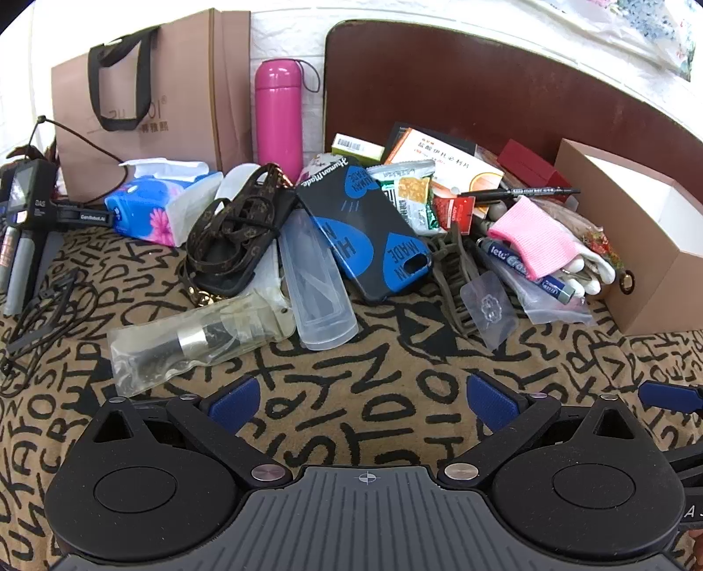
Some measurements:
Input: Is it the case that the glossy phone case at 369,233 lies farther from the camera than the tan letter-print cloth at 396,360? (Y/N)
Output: Y
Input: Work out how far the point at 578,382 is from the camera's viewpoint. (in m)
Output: 0.224 metres
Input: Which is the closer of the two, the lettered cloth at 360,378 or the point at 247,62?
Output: the lettered cloth at 360,378
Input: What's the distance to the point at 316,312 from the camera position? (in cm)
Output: 24.3 centimetres
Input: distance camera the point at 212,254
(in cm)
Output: 27.5 centimetres
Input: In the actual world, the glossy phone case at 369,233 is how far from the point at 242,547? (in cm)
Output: 26.1 centimetres
